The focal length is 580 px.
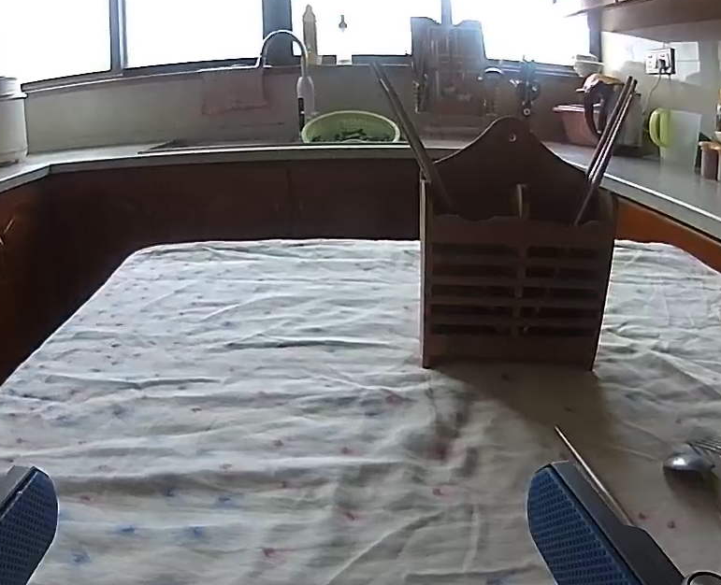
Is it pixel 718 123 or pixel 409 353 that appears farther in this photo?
pixel 718 123

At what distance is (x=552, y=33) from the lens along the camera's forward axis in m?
2.14

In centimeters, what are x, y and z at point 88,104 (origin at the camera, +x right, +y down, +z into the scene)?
(-104.2, -74.7, 199.1)

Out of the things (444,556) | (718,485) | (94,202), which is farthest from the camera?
(94,202)

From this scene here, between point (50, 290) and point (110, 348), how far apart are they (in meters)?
1.29

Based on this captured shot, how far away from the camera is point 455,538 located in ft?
0.86

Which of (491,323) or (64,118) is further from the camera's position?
(64,118)

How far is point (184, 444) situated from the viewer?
0.33 metres

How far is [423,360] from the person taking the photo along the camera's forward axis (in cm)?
44.0

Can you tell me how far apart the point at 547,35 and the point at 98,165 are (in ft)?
5.92

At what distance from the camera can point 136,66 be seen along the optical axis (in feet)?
6.91

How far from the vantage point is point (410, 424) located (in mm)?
357

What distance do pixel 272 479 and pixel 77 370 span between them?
0.688 feet

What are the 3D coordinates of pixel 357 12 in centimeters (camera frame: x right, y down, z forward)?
(1.4, -110.7, 210.5)

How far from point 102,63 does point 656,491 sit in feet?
7.97

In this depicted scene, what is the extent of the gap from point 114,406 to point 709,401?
43.3cm

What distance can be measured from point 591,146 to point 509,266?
1.57 m

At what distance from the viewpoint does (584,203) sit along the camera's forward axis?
1.404ft

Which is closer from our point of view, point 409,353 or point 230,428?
point 230,428

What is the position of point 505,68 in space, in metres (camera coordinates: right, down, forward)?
(0.522, -0.775, 1.874)

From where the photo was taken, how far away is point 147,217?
1.56m

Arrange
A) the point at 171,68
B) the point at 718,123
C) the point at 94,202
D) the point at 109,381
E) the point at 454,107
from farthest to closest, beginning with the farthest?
the point at 171,68 > the point at 454,107 > the point at 94,202 > the point at 718,123 > the point at 109,381

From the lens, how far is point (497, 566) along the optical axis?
0.24m
